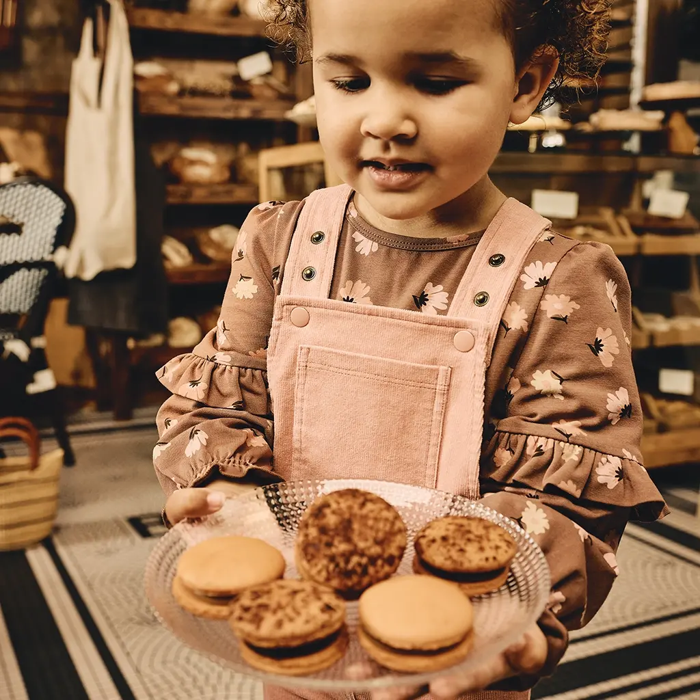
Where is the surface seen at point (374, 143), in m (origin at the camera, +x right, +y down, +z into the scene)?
(0.02, -0.20, 0.71)

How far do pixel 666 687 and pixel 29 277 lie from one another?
8.75 feet

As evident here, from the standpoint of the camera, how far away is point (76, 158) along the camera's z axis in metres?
3.56

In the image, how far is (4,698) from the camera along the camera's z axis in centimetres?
171

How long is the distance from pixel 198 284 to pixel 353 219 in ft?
11.4

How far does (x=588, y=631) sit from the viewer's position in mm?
2035

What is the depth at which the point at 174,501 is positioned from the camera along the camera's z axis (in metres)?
0.73

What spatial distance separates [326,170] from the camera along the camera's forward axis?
244cm

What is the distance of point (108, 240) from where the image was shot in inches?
139

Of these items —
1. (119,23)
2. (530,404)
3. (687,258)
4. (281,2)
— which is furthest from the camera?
(119,23)

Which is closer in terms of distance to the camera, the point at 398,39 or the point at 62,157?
the point at 398,39

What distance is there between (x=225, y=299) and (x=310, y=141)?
3000 mm

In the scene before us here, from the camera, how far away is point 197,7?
381 cm

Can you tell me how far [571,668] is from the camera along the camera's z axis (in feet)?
6.15

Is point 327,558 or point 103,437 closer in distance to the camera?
point 327,558

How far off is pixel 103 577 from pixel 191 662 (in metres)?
0.53

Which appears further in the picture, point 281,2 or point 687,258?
point 687,258

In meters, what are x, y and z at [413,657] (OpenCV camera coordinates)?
(0.05, 0.24, 0.59)

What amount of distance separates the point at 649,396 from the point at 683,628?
104 cm

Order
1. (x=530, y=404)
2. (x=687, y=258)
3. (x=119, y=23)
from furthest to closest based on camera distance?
(x=119, y=23) > (x=687, y=258) > (x=530, y=404)

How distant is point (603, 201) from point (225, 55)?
248 centimetres

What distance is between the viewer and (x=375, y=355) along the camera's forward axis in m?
0.84

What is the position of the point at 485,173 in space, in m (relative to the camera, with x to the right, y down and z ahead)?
(0.14, -0.19, 0.79)
